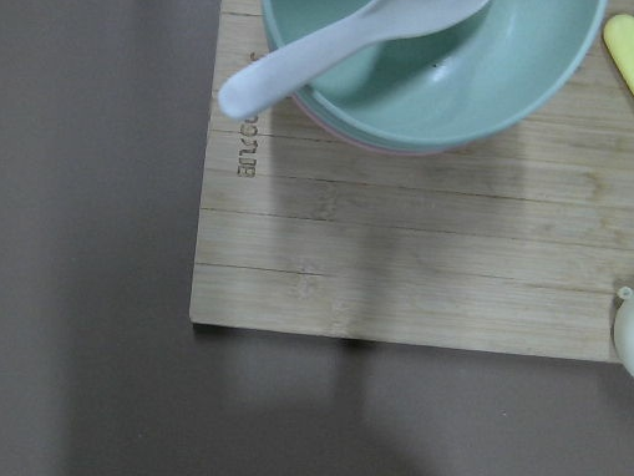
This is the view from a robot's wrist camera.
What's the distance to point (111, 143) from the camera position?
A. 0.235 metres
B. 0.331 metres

B. 0.331 metres

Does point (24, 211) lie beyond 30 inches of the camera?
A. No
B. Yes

A. No

